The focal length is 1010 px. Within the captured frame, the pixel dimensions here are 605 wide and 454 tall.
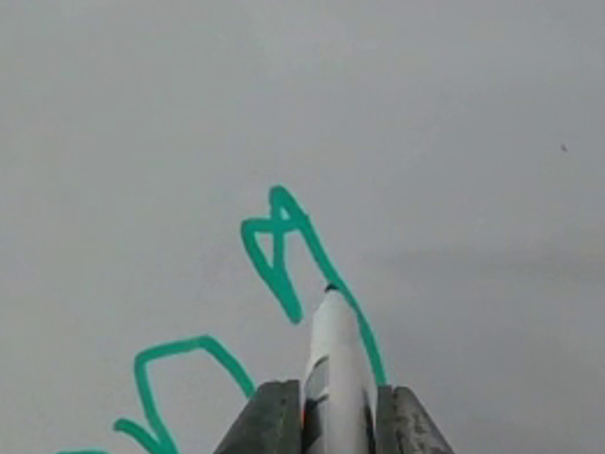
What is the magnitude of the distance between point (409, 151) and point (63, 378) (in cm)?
8.7

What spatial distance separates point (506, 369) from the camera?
0.757 feet

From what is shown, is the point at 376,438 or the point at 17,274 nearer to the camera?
the point at 376,438

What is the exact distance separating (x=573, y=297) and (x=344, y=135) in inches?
2.63

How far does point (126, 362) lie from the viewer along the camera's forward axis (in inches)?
8.48

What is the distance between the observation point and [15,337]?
21.1 cm

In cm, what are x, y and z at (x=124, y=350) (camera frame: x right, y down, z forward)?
(-3.7, 2.6, 21.5)

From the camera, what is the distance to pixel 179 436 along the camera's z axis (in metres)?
0.22

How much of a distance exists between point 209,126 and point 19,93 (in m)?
0.04

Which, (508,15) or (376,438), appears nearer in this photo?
(376,438)

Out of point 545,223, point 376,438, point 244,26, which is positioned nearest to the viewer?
point 376,438

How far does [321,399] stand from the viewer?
135 millimetres

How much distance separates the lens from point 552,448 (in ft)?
0.78

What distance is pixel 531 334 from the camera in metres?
0.23

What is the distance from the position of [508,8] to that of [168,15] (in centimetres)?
6.9

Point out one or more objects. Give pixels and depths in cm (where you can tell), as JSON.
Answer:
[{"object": "board", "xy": [562, 17], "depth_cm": 20.9}, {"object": "white marker", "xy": [339, 364]}, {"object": "newest green letter", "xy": [283, 237], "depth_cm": 21.3}]

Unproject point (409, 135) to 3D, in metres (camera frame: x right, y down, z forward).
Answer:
(0.023, -0.019, 0.211)

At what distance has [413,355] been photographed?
0.742ft
